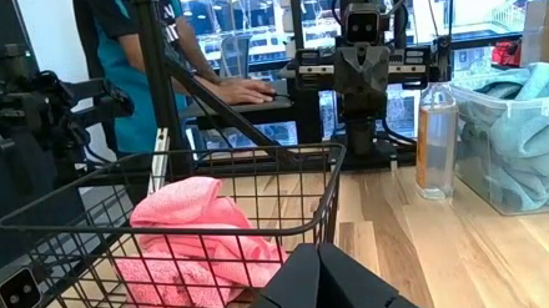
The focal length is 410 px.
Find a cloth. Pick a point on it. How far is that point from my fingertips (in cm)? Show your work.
Where the fingertips would meet: pixel (321, 259), depth ≈ 10.9 cm
Cloth: pixel (537, 152), depth ≈ 47.0 cm
Forward = object depth - fingertip depth = 47.0 - 10.9 = 36.1 cm
Right of the fingertips ≈ 28.8 cm
Down from the fingertips ≈ -6.3 cm
Total distance = √(forward² + right² + down²) = √(36.1² + 28.8² + (-6.3)²) = 46.6 cm
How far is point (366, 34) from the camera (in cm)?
56.0
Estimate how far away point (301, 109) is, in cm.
119.4
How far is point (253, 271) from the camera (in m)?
0.384
